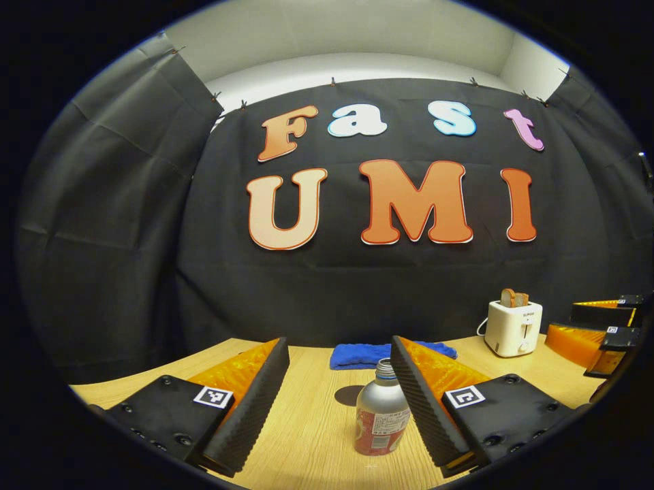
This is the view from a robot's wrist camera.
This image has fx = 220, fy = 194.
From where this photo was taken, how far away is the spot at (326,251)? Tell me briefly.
Roughly 57.1 centimetres from the viewpoint.

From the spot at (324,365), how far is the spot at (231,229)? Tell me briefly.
Close to 52.0 centimetres.

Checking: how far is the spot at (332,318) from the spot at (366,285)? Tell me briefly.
Estimated: 13.9 centimetres.

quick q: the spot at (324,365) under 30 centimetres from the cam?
No.

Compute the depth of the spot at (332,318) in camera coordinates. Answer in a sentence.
The camera is 55.6 centimetres from the spot at (332,318).

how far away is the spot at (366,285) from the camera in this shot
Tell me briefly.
54.6 centimetres from the camera.

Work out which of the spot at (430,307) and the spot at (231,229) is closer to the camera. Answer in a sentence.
The spot at (430,307) is closest.

